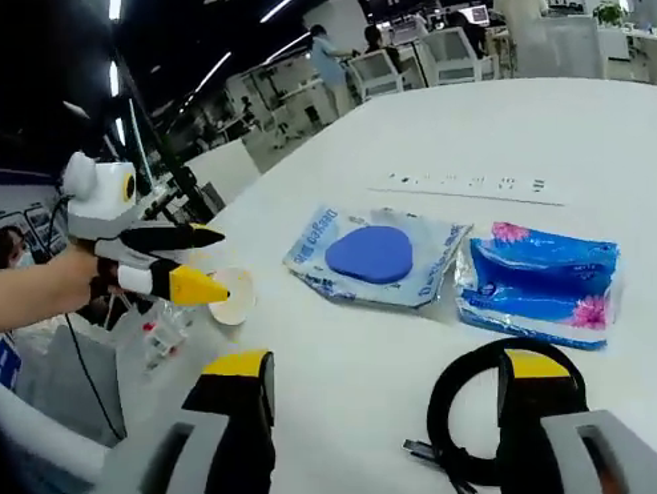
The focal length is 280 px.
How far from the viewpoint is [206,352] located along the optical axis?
330mm

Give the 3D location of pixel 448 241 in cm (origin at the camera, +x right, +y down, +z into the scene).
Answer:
(11.6, -0.4, 25.4)

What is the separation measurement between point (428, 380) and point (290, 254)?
23.6cm

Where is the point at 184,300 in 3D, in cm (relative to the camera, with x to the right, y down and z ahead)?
(-11.9, 4.4, 20.5)

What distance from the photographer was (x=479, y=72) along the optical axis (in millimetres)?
1700

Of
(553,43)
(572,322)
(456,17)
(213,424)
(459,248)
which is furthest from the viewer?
(456,17)

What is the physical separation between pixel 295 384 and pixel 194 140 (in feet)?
18.359

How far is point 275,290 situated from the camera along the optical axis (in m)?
0.355

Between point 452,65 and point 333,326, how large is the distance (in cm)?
247.2

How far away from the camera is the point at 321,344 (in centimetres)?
26.0

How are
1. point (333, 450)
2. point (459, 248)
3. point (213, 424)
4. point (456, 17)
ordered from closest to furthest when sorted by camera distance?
point (213, 424), point (333, 450), point (459, 248), point (456, 17)

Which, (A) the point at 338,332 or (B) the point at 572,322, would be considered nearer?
(B) the point at 572,322

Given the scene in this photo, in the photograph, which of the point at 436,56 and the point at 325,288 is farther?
the point at 436,56

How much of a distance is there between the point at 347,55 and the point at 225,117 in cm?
297.3

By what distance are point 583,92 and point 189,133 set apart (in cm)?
569.1

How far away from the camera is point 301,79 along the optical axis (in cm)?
477.7

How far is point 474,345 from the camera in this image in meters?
0.183

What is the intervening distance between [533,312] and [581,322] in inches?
1.65

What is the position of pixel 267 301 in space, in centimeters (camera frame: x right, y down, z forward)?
(-7.8, 6.9, 34.8)

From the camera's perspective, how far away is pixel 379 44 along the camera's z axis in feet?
7.762

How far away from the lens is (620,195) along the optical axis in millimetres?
178

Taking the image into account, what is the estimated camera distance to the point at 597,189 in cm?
20.2

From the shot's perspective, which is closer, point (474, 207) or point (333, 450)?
point (333, 450)
